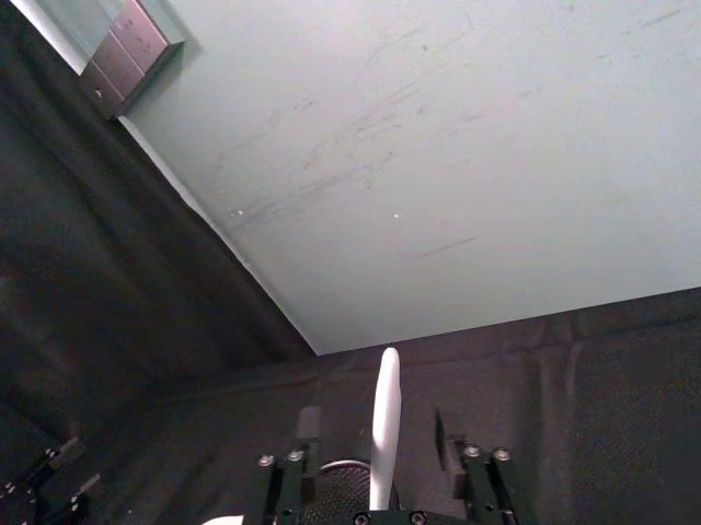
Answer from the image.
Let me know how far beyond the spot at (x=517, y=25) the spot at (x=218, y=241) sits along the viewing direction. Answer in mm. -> 426
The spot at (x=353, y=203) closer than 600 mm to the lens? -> No
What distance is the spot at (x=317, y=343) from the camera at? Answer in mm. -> 1089
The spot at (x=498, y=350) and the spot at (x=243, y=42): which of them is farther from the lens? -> spot at (x=243, y=42)
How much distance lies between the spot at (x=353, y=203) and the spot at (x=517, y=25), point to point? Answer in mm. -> 380
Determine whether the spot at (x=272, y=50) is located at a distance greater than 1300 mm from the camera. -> No
